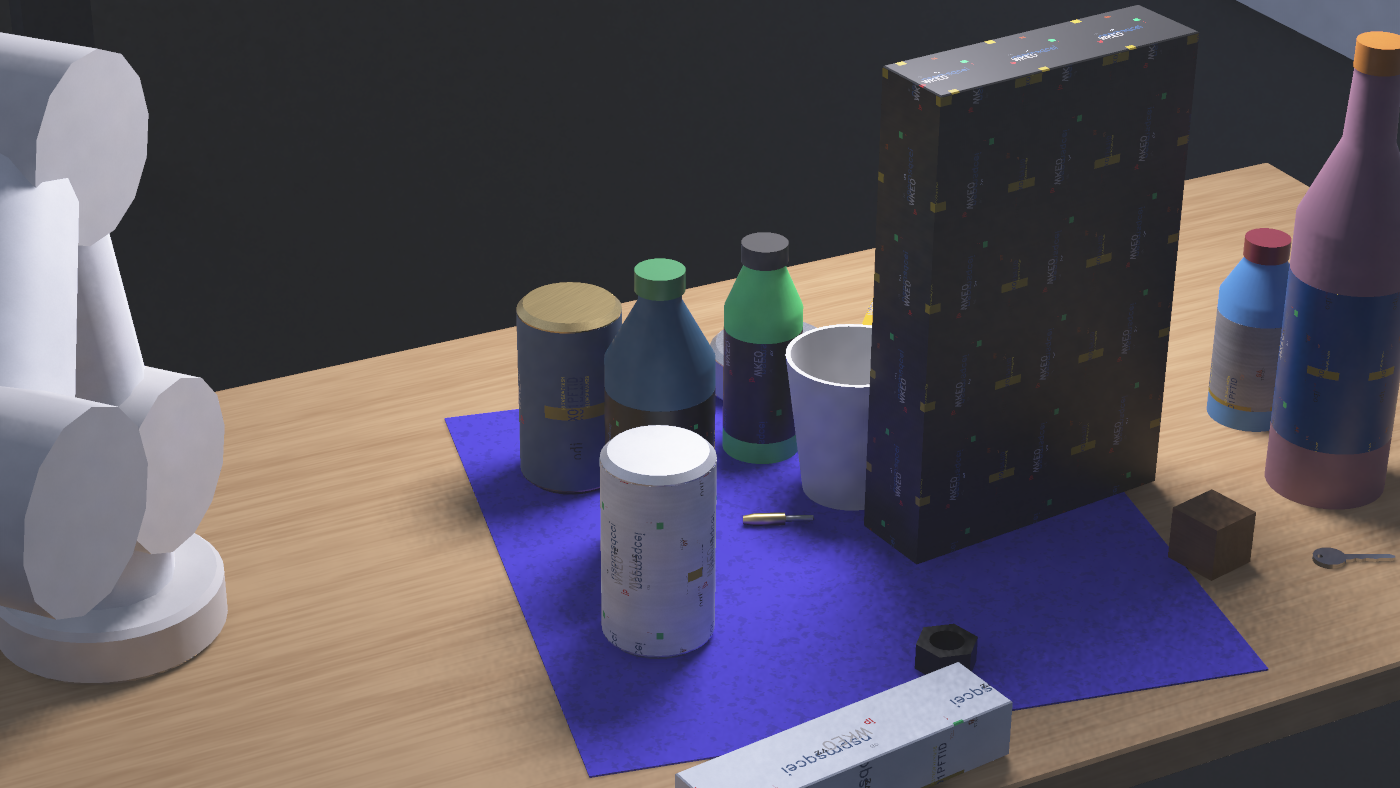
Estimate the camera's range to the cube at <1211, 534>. The distance from the camera to the cube at <1211, 534> is 1.64 meters.
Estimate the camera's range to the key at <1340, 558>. The distance from the camera to the key at <1340, 558> is 1.68 meters.
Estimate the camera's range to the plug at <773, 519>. The distance from the camera to the plug at <773, 519> is 1.70 meters.
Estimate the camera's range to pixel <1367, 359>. The distance from the camera to pixel <1367, 359> is 1.68 meters.
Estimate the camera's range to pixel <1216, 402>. The distance from the camera to pixel <1216, 402> is 1.83 meters.
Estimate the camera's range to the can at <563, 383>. The distance from the camera to the can at <563, 383> is 1.70 meters.
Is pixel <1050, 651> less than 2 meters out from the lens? yes
